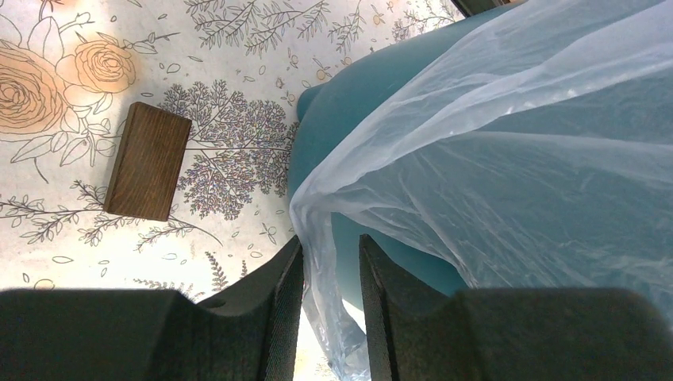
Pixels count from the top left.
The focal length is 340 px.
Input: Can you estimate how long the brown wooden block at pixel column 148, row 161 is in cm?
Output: 5.9 centimeters.
